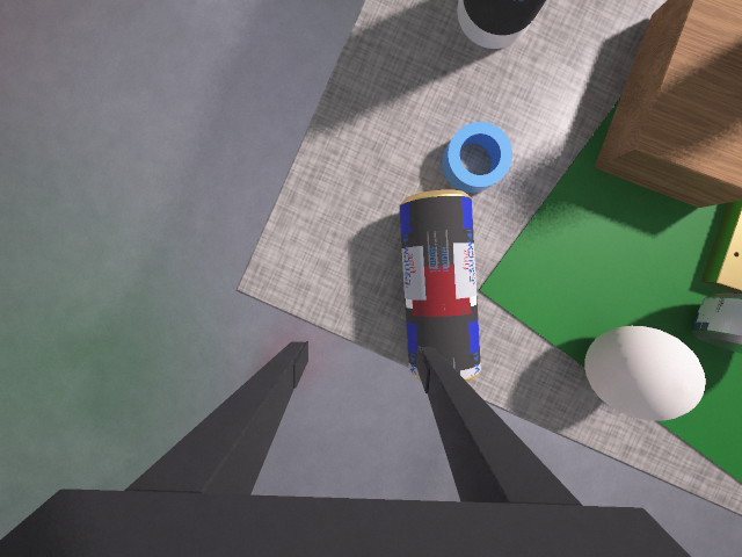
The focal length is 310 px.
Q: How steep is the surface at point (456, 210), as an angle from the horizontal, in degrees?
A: 20
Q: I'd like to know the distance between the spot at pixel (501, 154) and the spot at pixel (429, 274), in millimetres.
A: 115
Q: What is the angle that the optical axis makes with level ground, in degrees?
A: 88
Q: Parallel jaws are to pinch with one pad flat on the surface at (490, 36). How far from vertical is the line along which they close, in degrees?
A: 89
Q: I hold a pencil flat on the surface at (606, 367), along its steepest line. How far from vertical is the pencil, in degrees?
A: 15
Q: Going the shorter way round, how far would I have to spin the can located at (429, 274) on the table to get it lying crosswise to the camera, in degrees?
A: 86
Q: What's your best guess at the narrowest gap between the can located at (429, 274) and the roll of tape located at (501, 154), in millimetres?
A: 12
